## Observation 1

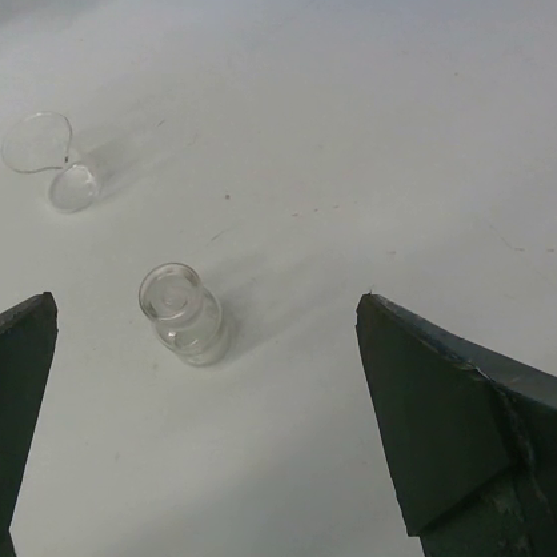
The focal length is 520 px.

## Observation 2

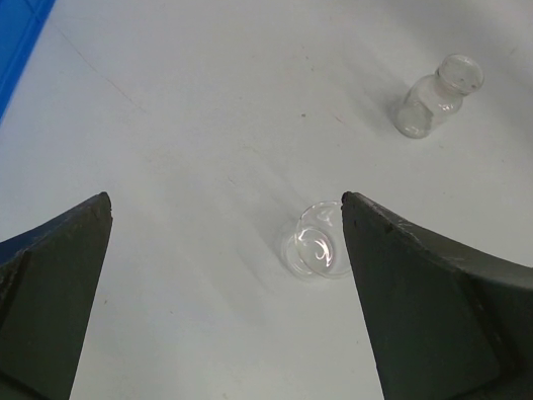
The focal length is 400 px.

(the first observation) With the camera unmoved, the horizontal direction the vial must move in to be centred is right.
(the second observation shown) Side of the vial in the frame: right.
